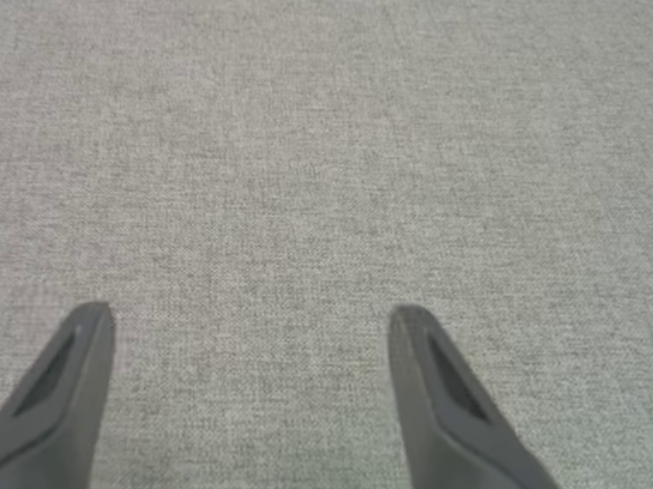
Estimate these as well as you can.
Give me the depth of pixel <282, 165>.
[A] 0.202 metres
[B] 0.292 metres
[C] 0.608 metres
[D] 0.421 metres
A
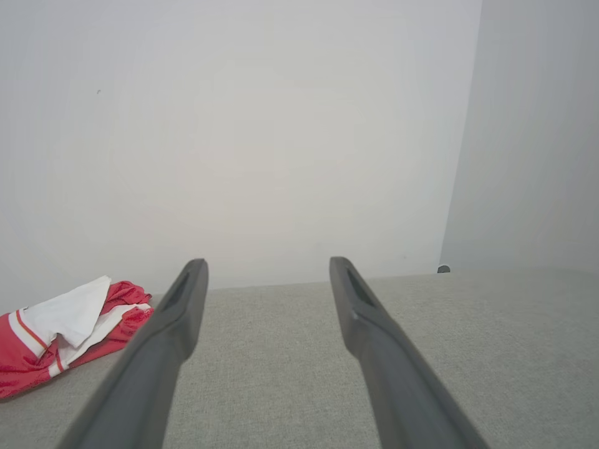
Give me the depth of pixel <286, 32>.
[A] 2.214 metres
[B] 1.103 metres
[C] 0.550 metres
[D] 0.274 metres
C
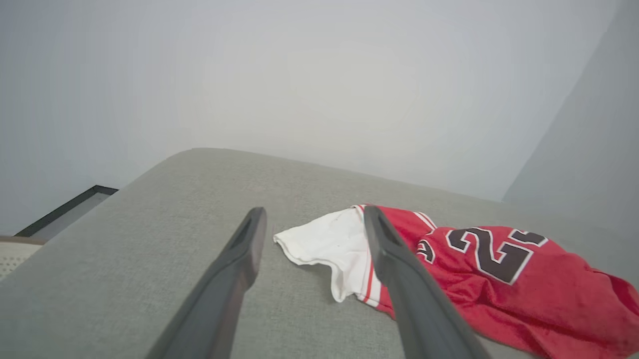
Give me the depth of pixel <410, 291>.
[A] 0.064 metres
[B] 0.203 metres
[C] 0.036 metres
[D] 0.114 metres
A
